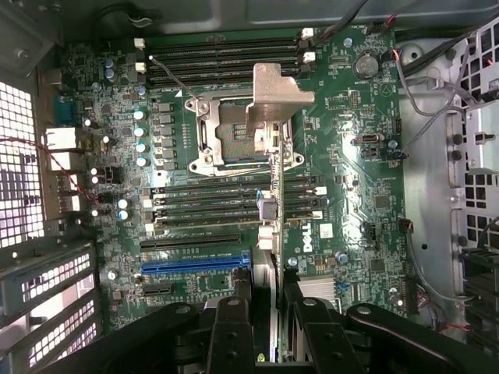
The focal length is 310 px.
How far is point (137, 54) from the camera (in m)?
0.257
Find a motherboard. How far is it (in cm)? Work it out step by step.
Position in the image: (175, 209)
Opposite edges: (86, 186), (402, 168)
Size in the image = √((402 − 86)² + (186 − 168)²) = 317 px
True size ≈ 28.6 cm
Depth = focal length × true size ÷ size in the image = 310 × 28.6 ÷ 317 = 28.0 cm
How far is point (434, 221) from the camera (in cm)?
29.9
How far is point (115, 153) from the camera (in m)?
0.275
